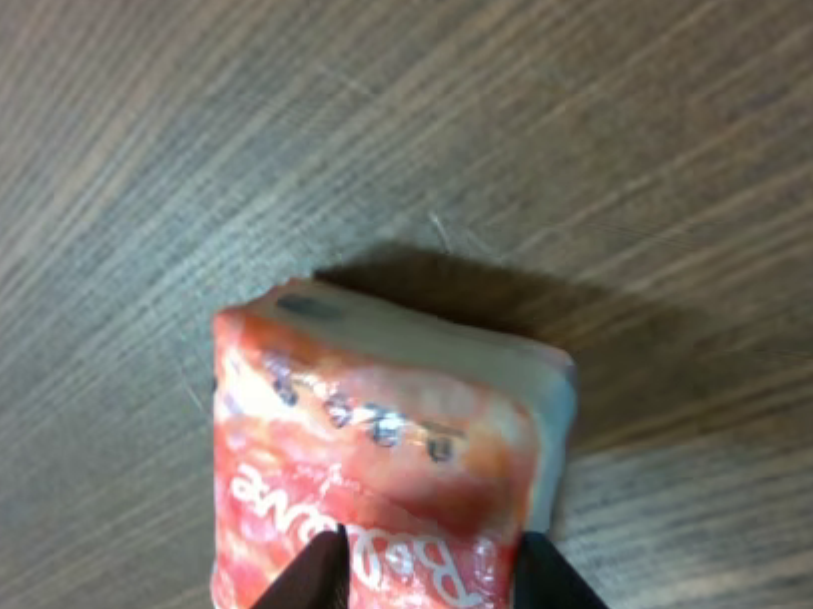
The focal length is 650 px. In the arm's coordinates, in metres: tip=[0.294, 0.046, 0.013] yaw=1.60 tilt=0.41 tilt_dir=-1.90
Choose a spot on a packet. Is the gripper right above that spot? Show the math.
Packet: pixel (394, 412)
Going straight down, the gripper lands at: (429, 561)
Offset right in the image ≈ -0.005 m
Offset up in the image ≈ 0.023 m
Image right, in the arm's axes = (cos(yaw), sin(yaw)) = (cos(1.60), sin(1.60)) = (-0.029, 1.000)
Image up, in the arm's axes = (-sin(yaw), cos(yaw)) = (-1.000, -0.029)
Move = offset right · image right + offset up · image up = -0.005 · (-0.029, 1.000) + 0.023 · (-1.000, -0.029) = (-0.023, -0.006) m
Goal = tip + move = (0.294, 0.046) + (-0.023, -0.006) = (0.271, 0.040) m
Length of the move = √((-0.023)² + (-0.006)²) = 0.024 m
Lined up (within 0.02 m)? 0.024 ≥ 0.02, so no
